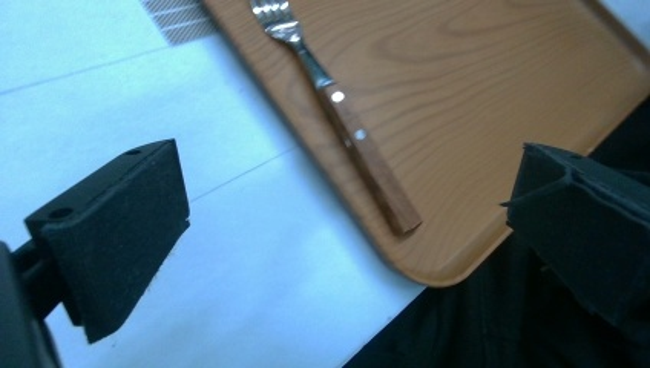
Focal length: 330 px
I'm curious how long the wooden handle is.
0.103m or so.
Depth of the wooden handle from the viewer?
That's 0.193m.
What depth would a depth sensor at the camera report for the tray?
Somewhere near 0.258m.
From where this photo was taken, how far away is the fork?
0.222m or so.
